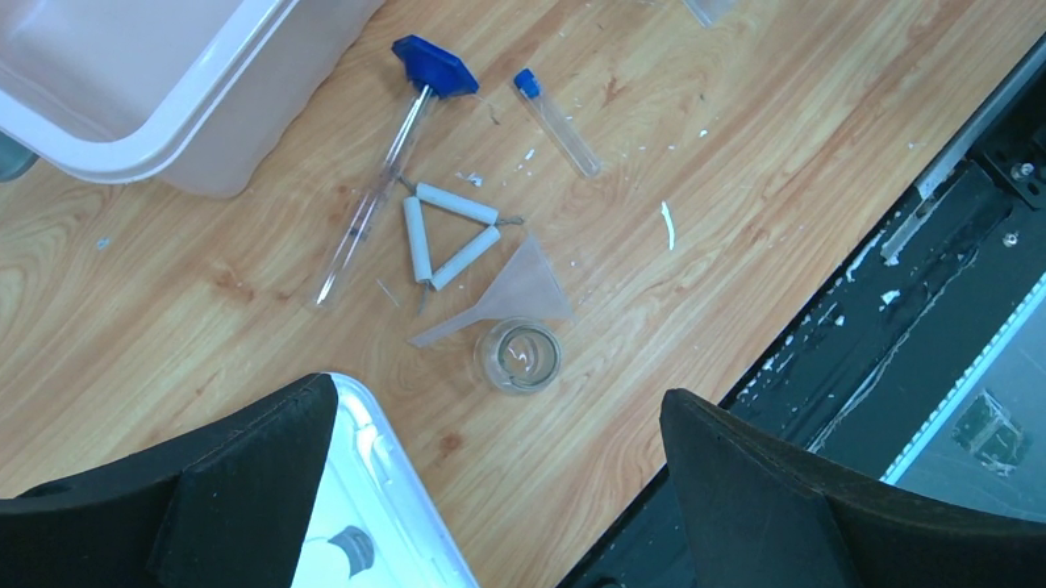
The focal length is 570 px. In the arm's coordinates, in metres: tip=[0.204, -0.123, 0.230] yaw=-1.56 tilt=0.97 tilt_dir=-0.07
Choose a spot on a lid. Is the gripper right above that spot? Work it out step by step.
Lid: at (384, 579)
Spot straight below the gripper: (462, 380)
Gap right in the image ≈ -0.046 m
Gap up in the image ≈ -0.124 m
Image right, in the arm's axes = (cos(yaw), sin(yaw)) = (cos(-1.56), sin(-1.56)) = (0.011, -1.000)
Image up, in the arm's axes = (-sin(yaw), cos(yaw)) = (1.000, 0.011)
Move = gap right × image right + gap up × image up = -0.046 × (0.011, -1.000) + (-0.124) × (1.000, 0.011) = (-0.125, 0.045) m
New position = tip + move = (0.204, -0.123) + (-0.125, 0.045) = (0.079, -0.078) m
Distance to move = √((-0.125)² + 0.045²) = 0.133 m
Lined up (within 0.02 m)? 0.133 ≥ 0.02, so no
